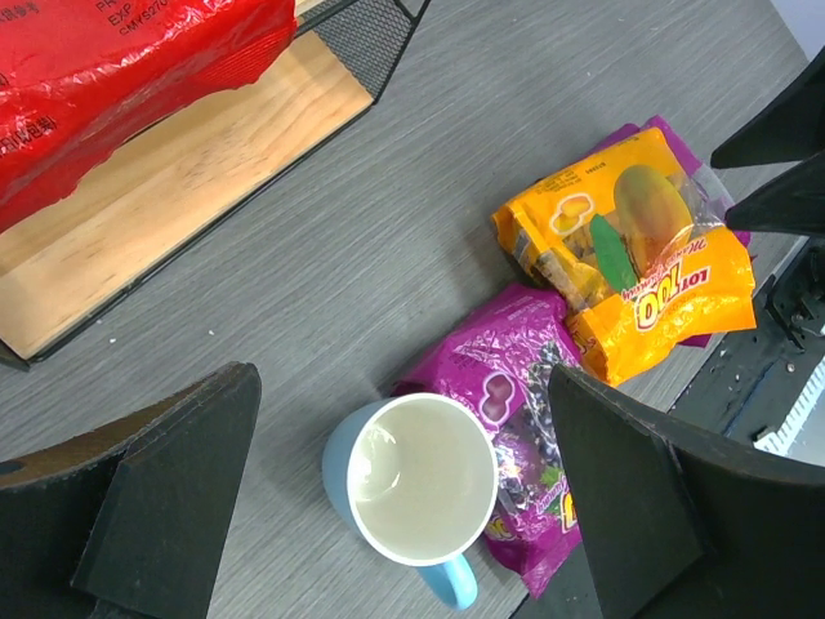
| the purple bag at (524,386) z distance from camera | 0.327 m |
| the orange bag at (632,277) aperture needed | 0.120 m |
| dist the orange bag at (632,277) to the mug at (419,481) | 0.194 m |
